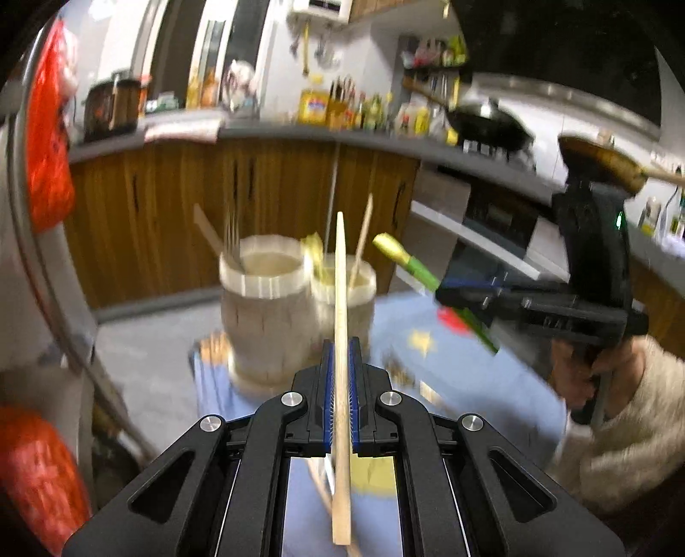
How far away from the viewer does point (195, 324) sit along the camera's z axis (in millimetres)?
1015

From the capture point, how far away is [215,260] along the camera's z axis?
1034 millimetres

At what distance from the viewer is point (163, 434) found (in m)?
0.57

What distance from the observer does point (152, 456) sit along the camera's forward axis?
407 millimetres

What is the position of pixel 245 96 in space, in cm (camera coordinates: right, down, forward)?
(-49.9, -95.7, 103.8)

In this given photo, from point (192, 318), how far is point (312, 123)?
3.838 feet

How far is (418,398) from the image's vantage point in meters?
0.30

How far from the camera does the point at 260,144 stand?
0.88 metres

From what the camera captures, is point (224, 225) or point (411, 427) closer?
point (411, 427)

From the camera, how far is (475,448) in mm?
55

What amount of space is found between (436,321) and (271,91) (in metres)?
1.50

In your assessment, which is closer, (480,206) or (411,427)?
(411,427)

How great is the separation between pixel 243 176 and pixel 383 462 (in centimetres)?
100.7

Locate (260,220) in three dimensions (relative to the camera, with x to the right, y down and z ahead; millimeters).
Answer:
(-348, -262, 1052)

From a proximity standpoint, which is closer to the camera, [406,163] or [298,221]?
[406,163]

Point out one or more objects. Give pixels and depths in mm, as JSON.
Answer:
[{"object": "wooden chopstick", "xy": [341, 343], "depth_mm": 125}]

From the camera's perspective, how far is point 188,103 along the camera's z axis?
100.4 centimetres

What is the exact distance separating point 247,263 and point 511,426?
0.37m
